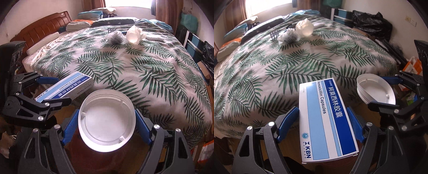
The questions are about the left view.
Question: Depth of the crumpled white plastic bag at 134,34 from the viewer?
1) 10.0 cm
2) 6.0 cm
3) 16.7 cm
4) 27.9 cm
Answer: 4) 27.9 cm

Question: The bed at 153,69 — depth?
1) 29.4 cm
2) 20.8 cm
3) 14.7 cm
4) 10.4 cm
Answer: 2) 20.8 cm

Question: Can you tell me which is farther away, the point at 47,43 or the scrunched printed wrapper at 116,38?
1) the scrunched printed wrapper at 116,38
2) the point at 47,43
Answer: 2) the point at 47,43

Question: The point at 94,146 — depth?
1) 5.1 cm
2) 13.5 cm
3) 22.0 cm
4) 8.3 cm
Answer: 4) 8.3 cm

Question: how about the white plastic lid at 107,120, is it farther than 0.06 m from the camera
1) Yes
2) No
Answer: 1) Yes

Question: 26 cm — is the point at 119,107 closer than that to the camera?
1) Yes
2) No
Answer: 1) Yes

